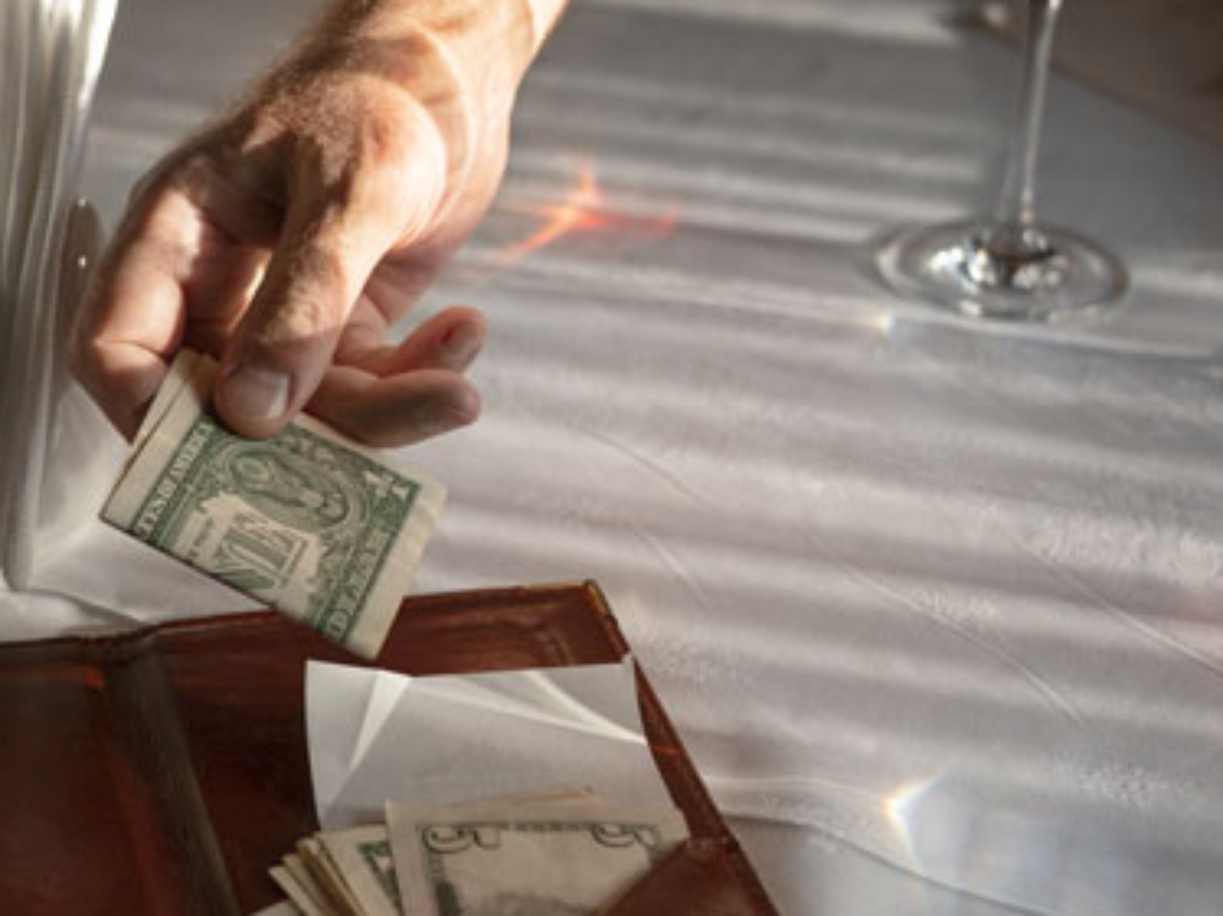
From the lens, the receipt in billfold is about 77.1 centimeters away.
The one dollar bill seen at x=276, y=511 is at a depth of 79.7 centimeters.
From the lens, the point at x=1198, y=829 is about 77.5 centimeters away.
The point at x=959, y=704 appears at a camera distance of 81.3 centimeters.
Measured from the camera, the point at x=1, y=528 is 83.6 centimeters away.
